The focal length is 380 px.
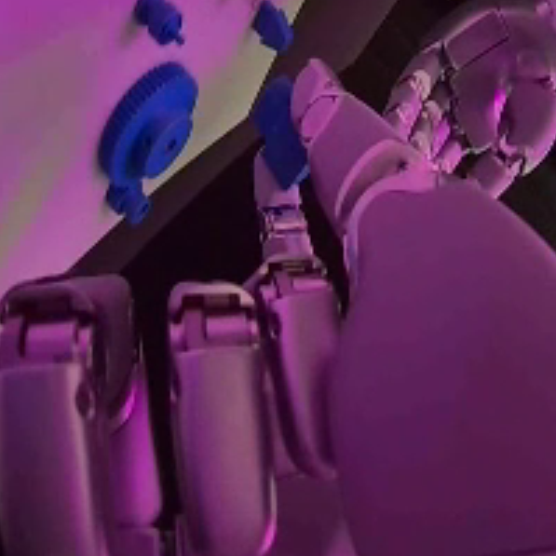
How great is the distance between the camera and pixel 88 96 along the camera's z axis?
0.142 metres

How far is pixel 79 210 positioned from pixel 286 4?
0.567ft

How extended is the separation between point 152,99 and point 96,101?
0.093 feet

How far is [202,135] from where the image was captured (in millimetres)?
286

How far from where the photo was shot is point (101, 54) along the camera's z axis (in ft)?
0.432

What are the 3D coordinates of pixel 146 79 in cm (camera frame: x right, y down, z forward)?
(-6.5, -7.3, 16.7)

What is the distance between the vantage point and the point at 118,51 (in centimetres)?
13.9

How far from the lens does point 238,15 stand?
0.201 meters

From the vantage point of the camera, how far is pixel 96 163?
0.182m

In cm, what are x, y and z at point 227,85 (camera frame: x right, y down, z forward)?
(-4.0, -11.1, 26.3)

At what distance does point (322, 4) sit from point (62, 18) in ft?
0.883

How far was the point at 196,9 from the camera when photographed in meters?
0.164

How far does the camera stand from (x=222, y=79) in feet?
0.806

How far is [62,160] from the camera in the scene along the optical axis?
6.06 inches

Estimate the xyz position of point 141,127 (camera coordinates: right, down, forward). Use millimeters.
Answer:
(-68, -57, 174)
